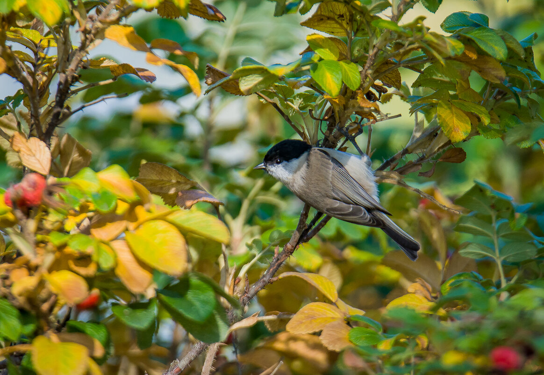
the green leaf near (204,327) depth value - 43 centimetres
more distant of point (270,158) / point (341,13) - Point (270,158)
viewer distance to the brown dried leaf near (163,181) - 49 centimetres
